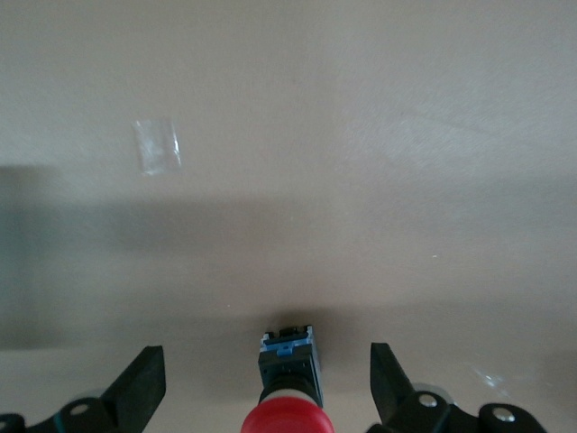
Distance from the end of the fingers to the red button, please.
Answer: 3.2 cm.
